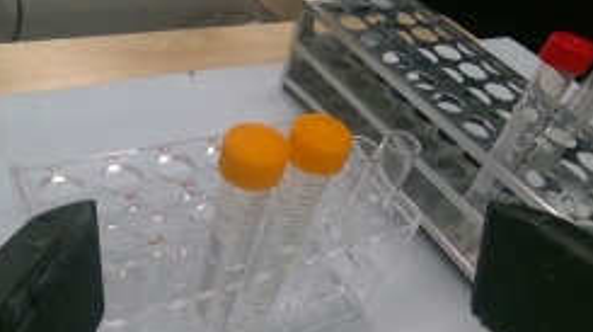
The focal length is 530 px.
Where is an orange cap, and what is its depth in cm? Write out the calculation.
Pixel: (255, 146)
Endpoints: (219, 157), (286, 157)
Size in the image = 286 - 219 = 67 px
True size ≈ 2.0 cm
Distance from the camera = focal length · true size / size in the image = 530 · 2.0 / 67 = 15.8 cm
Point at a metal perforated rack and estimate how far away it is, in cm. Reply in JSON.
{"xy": [386, 69], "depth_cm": 31.8}
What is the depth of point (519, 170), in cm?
26.6
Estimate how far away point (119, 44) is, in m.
0.457
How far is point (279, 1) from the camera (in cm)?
204.8
